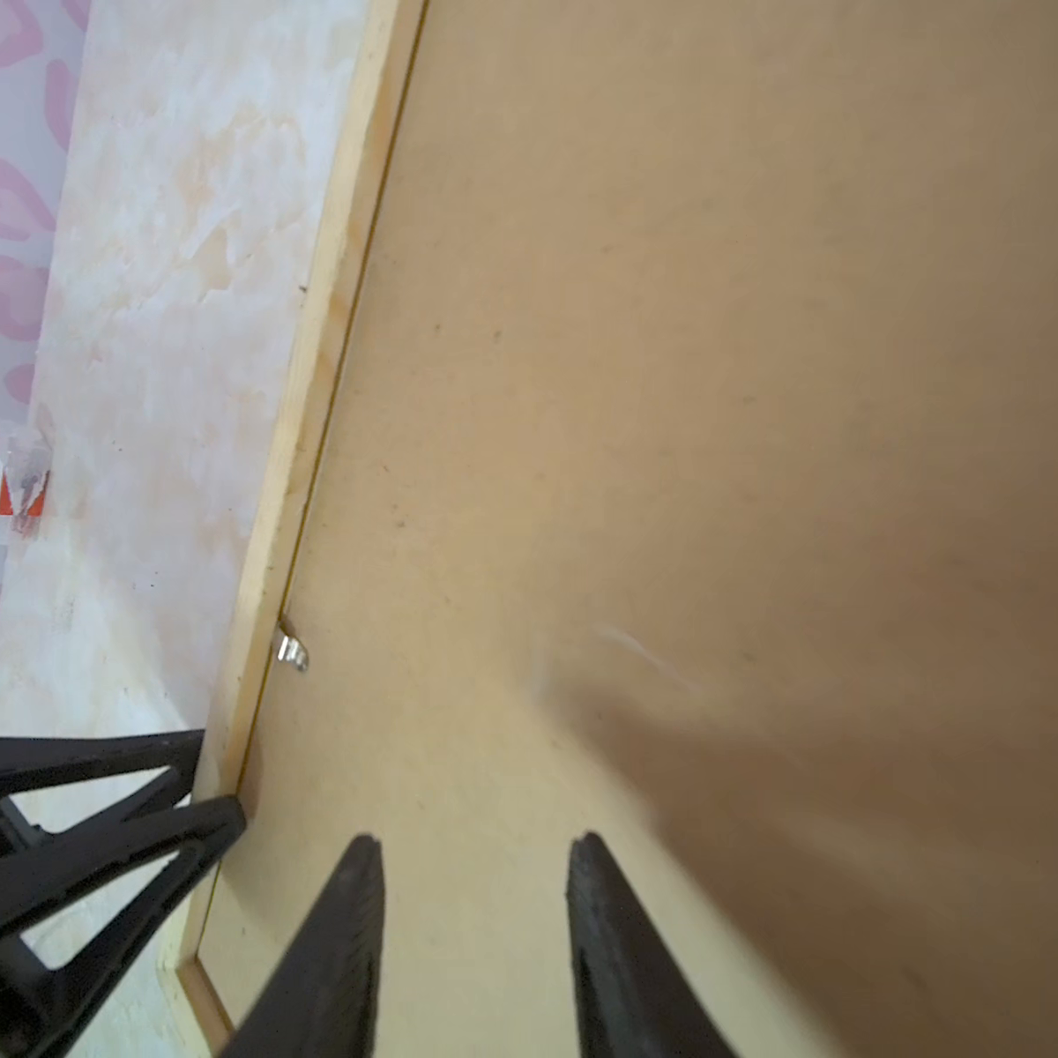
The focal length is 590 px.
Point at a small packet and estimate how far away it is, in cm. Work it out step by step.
Pixel: (19, 457)
Opposite edges: (3, 543), (26, 425)
Apparent size = sqrt((26 - 3)^2 + (543 - 425)^2) = 120 px
Real size ≈ 7.7 cm
Depth = focal length * real size / apparent size = 590 * 7.7 / 120 = 37.9 cm
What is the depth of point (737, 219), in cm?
10.2
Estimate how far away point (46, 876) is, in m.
0.147
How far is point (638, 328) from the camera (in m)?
0.113
